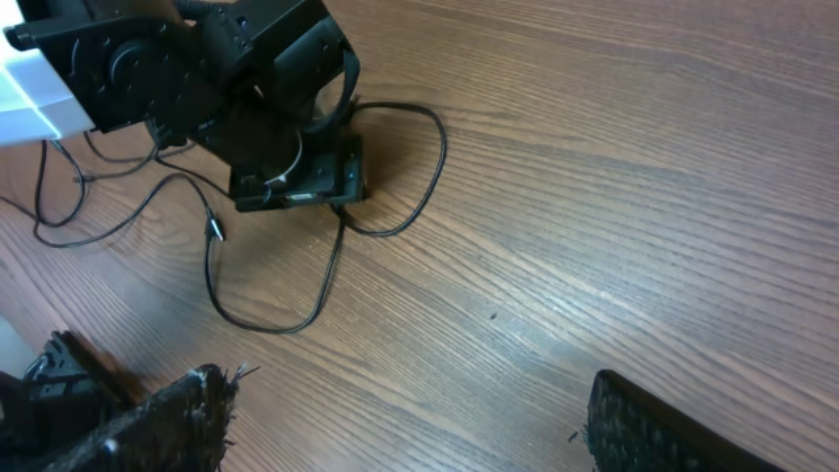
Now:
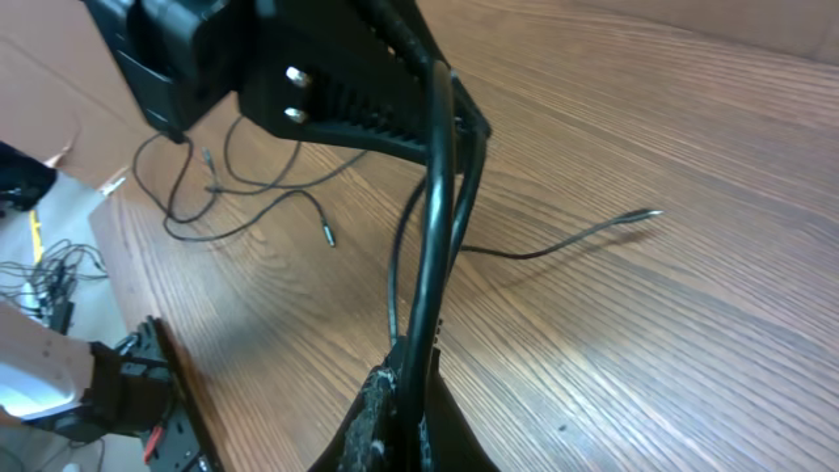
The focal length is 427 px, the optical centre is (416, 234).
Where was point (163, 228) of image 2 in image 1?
[38, 240]
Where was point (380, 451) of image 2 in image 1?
on the gripper
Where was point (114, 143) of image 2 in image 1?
out of view
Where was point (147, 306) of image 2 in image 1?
[49, 322]
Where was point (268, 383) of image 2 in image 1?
[204, 360]
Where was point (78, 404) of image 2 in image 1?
moved
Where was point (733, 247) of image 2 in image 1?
[615, 103]
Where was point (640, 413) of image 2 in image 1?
[559, 282]
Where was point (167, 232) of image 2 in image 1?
[44, 244]
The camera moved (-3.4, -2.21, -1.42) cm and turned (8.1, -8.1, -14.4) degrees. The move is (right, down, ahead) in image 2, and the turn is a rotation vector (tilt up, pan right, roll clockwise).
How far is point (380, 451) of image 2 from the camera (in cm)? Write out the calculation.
Match in image 1: it moves with the camera, so can't triangulate
Depth by eye ≈ 6.0 cm
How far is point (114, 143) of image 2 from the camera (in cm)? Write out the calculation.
Match in image 1: out of view, so can't triangulate
Depth by eye ≈ 84.5 cm
